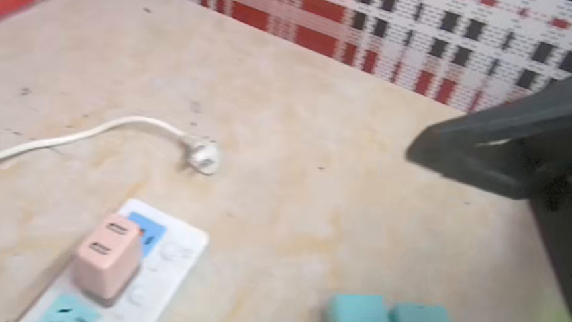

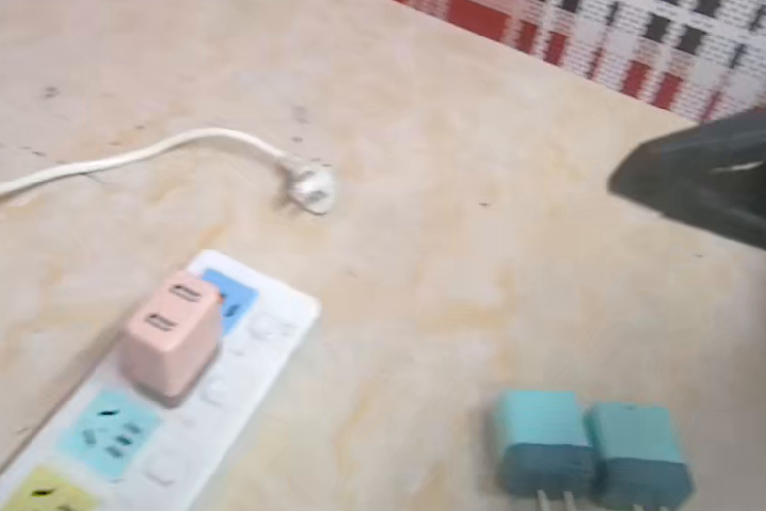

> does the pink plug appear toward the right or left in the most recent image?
left
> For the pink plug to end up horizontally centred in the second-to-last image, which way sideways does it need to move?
right
